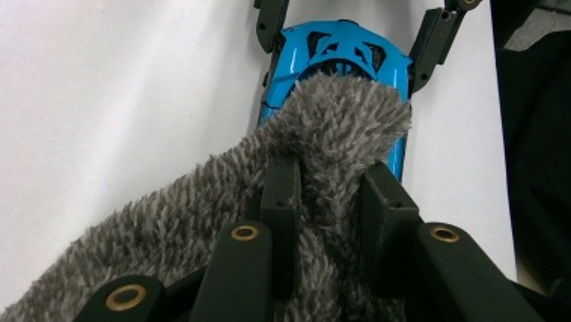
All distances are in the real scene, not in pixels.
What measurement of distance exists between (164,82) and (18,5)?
0.294ft

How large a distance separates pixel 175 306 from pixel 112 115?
12.7cm

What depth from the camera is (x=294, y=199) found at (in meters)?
0.08

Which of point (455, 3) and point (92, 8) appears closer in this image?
point (455, 3)

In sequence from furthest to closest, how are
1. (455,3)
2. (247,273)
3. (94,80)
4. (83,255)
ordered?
1. (94,80)
2. (455,3)
3. (83,255)
4. (247,273)

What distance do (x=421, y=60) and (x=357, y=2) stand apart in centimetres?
6.8

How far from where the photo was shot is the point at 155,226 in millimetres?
101

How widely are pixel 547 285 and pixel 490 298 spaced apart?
0.25 metres

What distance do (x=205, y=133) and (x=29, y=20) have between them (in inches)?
4.44

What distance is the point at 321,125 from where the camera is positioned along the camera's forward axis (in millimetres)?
87

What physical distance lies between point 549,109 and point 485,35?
0.12 metres

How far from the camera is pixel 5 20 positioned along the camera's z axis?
17.2 centimetres

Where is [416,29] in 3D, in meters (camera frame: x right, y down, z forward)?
(0.079, -0.079, 0.192)

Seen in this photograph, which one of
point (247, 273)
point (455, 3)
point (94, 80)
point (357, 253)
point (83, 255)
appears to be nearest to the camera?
point (247, 273)

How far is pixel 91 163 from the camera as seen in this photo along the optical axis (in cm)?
15.3

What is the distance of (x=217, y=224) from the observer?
9.7cm

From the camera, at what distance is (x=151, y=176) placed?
153 mm

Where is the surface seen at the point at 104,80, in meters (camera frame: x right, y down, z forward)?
(-0.091, -0.041, 0.166)

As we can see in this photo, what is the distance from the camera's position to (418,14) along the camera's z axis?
19.5 cm

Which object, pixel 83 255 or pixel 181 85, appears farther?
pixel 181 85

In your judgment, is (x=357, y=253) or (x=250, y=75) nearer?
(x=357, y=253)

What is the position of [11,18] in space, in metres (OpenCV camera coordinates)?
(-0.143, -0.074, 0.172)

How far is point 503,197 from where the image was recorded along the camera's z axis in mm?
161
